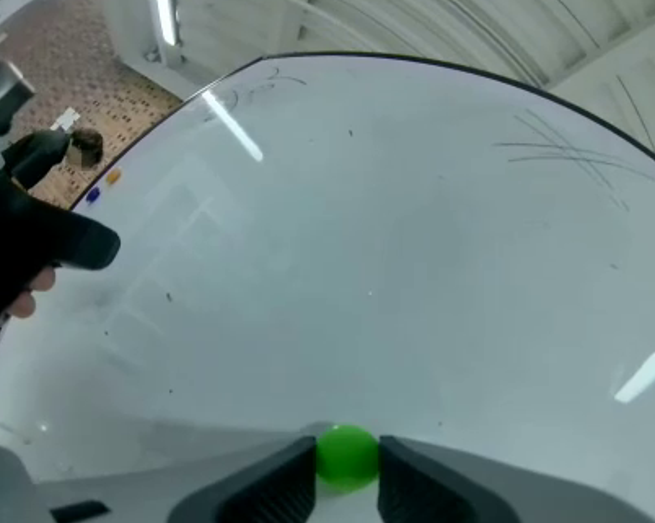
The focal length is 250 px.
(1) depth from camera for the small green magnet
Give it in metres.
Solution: The camera is 0.089 m from the small green magnet.
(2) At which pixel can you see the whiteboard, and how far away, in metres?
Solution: <484, 254>, 0.134 m
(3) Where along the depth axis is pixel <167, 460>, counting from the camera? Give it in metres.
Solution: About 0.102 m from the camera.
